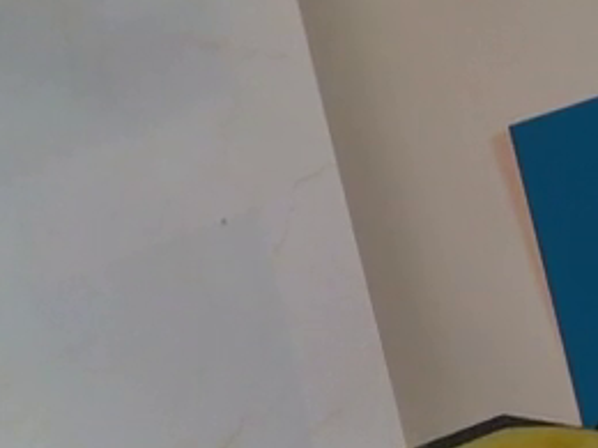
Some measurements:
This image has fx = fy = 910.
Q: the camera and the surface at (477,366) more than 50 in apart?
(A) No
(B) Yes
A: A
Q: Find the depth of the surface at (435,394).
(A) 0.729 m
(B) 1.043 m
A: A
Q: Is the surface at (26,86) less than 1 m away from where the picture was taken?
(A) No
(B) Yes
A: B
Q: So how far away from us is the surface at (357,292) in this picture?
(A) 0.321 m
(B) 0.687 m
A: B
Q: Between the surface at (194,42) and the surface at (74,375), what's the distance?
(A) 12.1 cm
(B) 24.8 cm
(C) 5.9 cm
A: B
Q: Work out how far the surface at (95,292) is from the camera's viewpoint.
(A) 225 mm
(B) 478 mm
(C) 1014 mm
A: B
